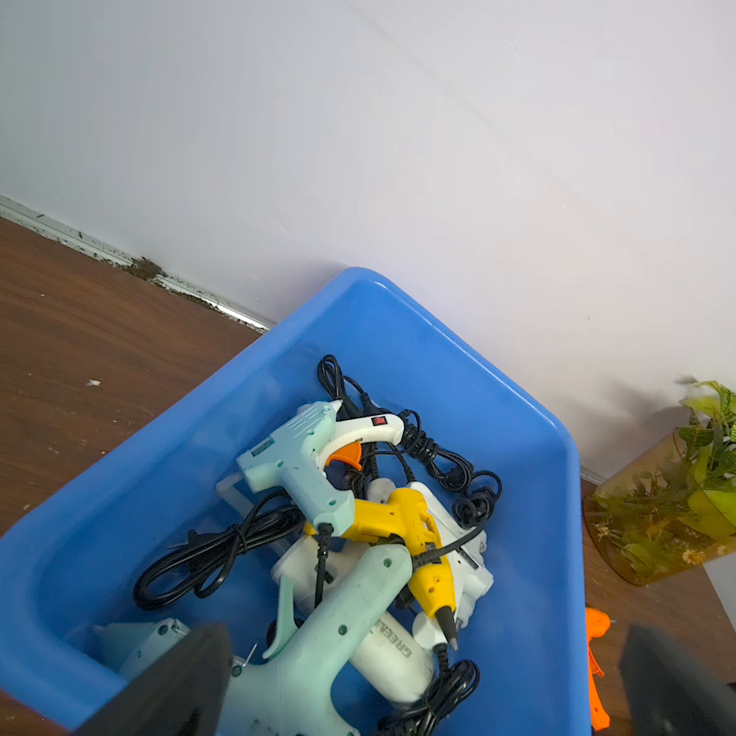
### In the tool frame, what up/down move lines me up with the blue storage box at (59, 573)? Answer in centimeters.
down: 5.2 cm

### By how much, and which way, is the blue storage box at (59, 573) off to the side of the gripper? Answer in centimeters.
left: 15.2 cm

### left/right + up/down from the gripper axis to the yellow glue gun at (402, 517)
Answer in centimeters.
left: 1.2 cm, down: 14.7 cm

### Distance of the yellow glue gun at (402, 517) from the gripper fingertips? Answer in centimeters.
24.8 cm

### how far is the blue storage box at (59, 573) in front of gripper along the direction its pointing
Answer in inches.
2.4 in

